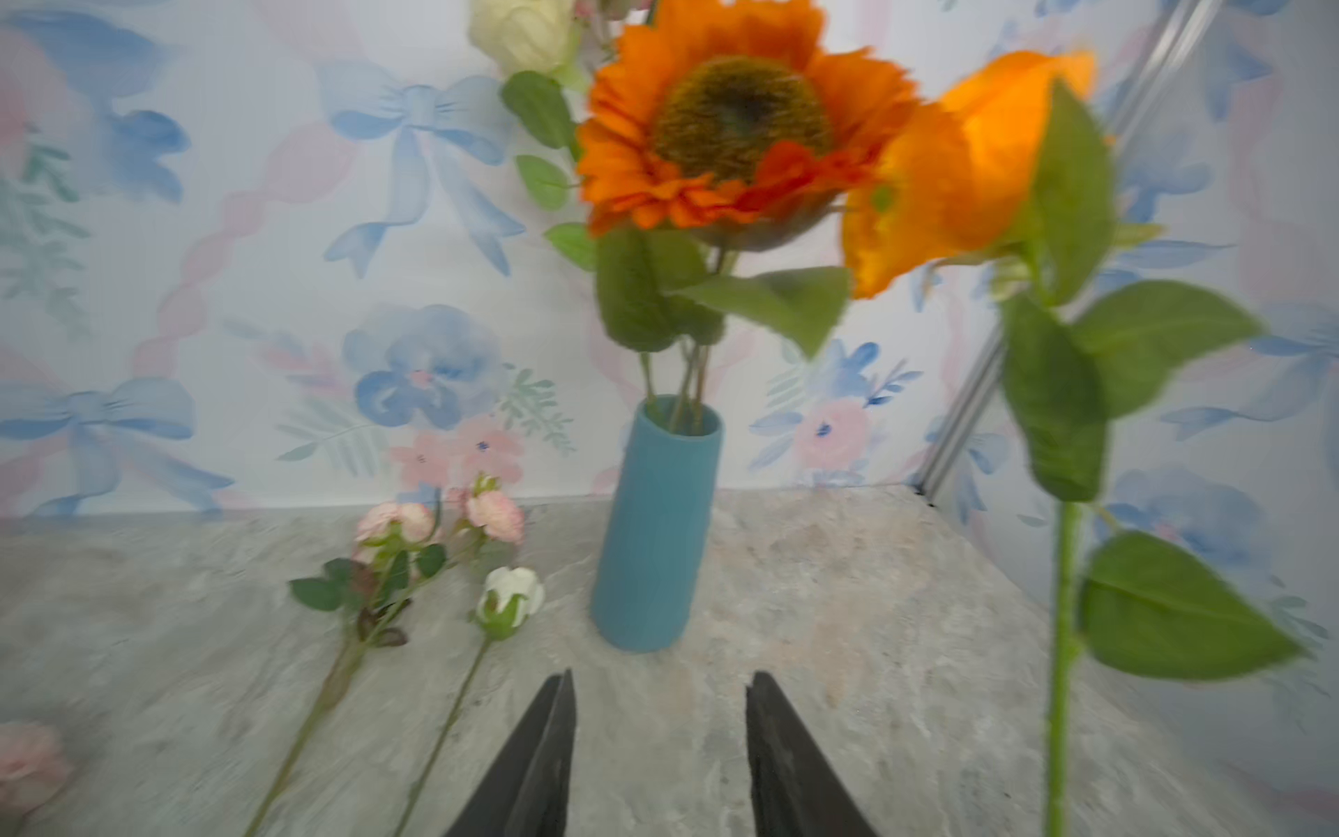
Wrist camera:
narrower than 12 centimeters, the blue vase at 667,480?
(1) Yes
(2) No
1
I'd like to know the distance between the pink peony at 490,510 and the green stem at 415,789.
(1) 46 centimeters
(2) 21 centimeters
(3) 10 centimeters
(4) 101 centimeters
2
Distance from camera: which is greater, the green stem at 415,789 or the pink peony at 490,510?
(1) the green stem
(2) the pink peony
2
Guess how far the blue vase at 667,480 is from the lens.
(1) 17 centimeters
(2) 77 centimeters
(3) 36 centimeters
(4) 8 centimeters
3
